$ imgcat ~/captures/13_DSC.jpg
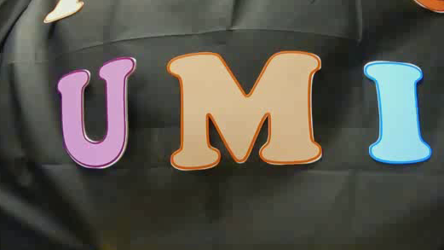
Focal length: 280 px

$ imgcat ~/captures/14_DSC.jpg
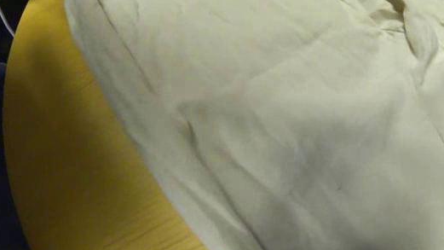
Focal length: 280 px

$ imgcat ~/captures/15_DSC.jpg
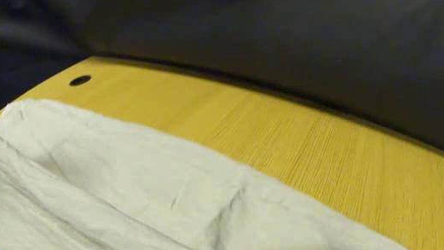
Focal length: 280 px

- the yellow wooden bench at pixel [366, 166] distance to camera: 13 inches
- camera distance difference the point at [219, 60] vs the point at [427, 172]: 7 inches
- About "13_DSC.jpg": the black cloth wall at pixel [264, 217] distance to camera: 24 inches
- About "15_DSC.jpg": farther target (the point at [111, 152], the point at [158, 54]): the point at [158, 54]
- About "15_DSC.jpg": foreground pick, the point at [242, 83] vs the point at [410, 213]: the point at [410, 213]
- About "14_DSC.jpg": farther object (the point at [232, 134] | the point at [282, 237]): the point at [232, 134]
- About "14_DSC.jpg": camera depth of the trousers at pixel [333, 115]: 6 inches
